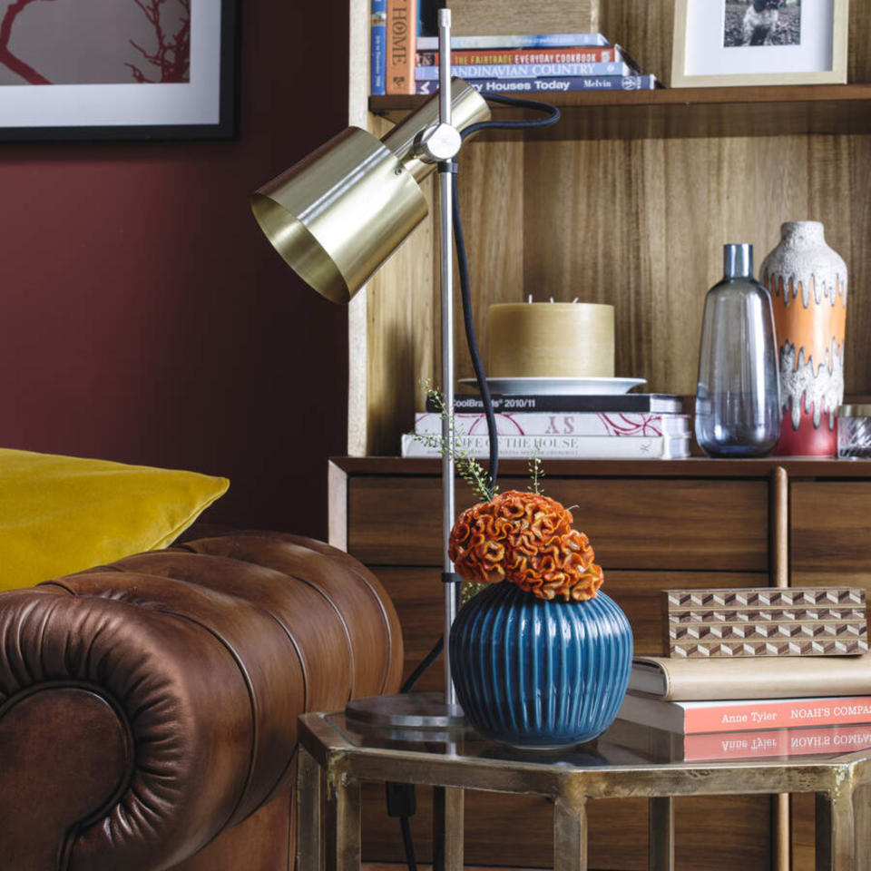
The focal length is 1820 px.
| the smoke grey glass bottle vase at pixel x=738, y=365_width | 8 cm |
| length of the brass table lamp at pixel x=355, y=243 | 61 cm |
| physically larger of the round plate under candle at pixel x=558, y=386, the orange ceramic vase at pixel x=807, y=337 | The orange ceramic vase |
